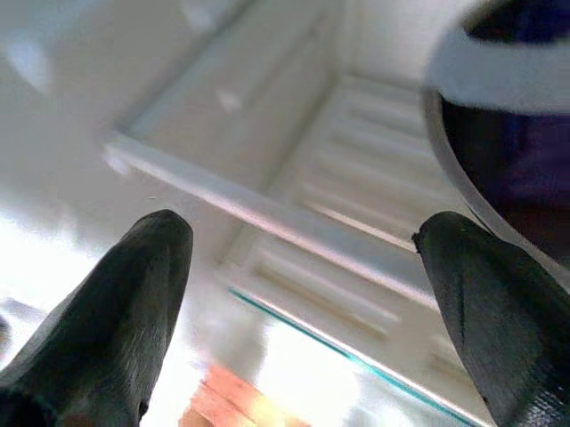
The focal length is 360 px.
- Along the viewing direction, how far away is the point at (495, 277)? Tell me briefly.
- Its depth is about 0.07 m.
- Let me know the depth of the point at (24, 181). Tell me briefly.
- Estimated at 0.14 m.
- Range to the point at (346, 143)? Tell me briefly.
- I'd say 0.32 m.
- What depth does the camera see the point at (228, 294) at? Tell me briefly.
- Estimated at 0.29 m.
